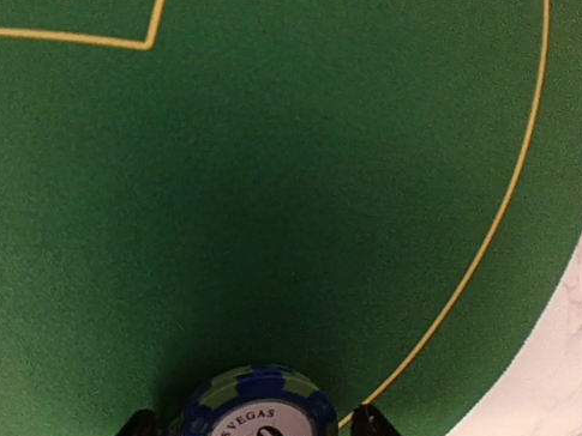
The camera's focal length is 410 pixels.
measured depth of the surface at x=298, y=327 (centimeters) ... 9.6
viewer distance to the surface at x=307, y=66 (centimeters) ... 8.4
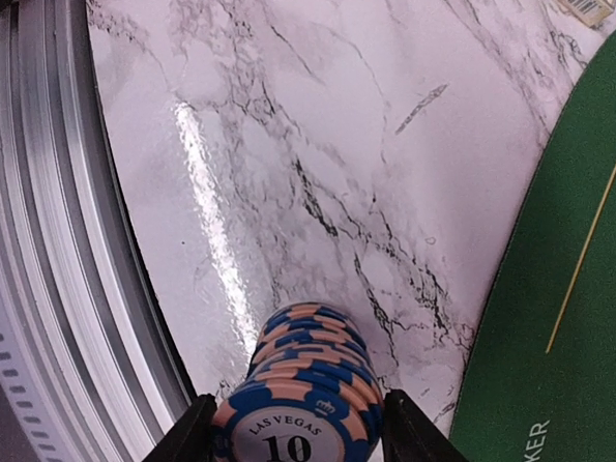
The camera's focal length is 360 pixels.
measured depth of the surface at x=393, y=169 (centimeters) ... 12.5
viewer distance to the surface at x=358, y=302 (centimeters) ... 12.9
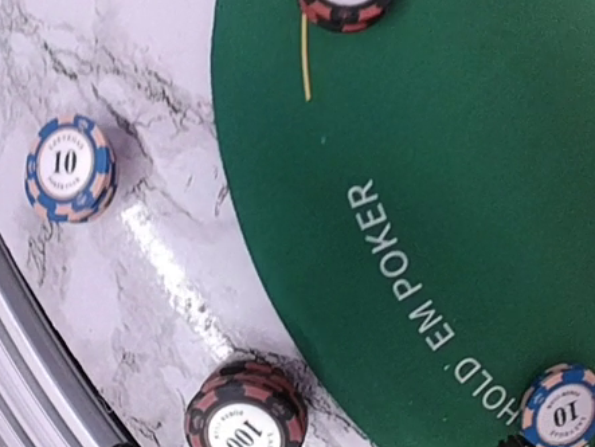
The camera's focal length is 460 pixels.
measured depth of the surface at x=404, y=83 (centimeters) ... 17.2
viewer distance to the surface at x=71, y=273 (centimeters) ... 18.7
